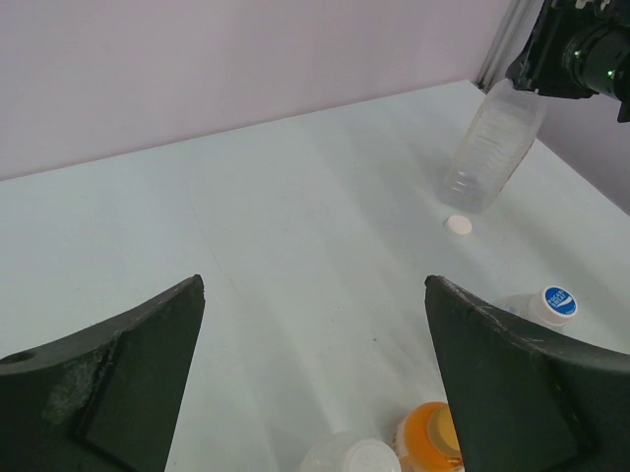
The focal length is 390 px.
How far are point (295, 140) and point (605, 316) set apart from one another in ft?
1.825

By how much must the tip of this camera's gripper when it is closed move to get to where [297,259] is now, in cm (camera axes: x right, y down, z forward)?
(-2.8, 1.1, 40.0)

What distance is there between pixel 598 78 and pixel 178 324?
407 mm

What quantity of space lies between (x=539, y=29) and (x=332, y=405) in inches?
18.46

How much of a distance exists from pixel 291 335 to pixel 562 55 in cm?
43.2

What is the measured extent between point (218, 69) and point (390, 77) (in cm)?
35.7

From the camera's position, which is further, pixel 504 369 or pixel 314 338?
pixel 314 338

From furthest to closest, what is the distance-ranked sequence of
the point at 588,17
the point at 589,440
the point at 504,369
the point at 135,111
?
the point at 135,111 → the point at 588,17 → the point at 504,369 → the point at 589,440

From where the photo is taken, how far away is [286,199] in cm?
61.5

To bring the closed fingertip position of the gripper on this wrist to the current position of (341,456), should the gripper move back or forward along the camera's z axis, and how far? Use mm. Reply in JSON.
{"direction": "forward", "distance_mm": 67}

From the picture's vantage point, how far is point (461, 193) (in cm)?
60.8

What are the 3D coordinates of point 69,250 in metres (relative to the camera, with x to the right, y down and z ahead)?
(-0.343, 0.016, 0.526)

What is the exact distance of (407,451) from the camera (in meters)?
0.363

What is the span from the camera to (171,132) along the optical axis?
0.662 metres

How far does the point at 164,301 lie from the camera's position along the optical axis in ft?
0.378

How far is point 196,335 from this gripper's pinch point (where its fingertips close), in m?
0.048

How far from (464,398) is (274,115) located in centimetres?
69.2

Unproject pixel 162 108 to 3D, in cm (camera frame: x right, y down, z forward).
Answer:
(-25.3, -21.2, 62.2)

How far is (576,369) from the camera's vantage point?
64 millimetres

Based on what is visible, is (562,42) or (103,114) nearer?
(562,42)

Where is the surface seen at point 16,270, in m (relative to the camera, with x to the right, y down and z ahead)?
(-0.397, 0.042, 0.500)

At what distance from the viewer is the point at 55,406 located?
0.217ft

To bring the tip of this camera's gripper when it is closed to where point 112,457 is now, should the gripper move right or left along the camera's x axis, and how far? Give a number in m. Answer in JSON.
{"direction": "left", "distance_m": 0.044}

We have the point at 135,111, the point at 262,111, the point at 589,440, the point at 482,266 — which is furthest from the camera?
the point at 262,111

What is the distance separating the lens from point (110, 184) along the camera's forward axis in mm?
602

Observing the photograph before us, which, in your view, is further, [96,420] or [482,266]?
[482,266]

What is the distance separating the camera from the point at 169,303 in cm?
11.6
